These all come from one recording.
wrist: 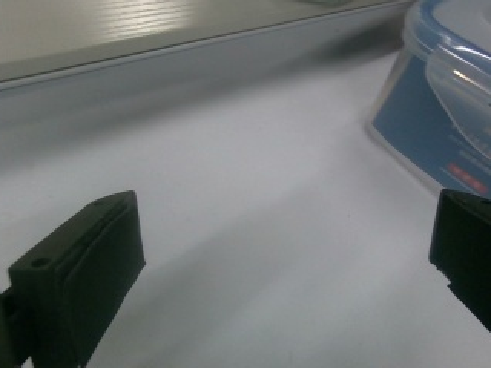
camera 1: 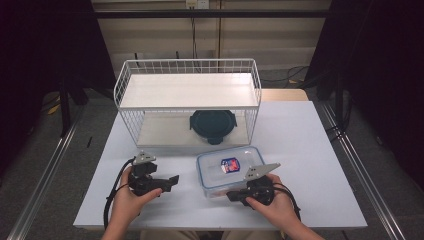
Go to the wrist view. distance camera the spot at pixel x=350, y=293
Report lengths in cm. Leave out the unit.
13.5
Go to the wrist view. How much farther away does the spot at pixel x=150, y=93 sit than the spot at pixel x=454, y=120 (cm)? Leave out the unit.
2.9
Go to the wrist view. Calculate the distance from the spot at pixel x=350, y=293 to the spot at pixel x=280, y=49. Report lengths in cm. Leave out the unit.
14.2
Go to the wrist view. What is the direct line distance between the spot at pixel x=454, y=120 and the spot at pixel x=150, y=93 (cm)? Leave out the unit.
13.6
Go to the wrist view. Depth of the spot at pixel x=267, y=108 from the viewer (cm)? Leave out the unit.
17.4
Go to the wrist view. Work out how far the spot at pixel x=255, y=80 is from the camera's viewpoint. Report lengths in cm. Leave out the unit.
18.2
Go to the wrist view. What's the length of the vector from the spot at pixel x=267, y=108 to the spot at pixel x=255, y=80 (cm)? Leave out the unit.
1.9
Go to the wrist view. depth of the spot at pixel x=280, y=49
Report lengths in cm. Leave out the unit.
19.8
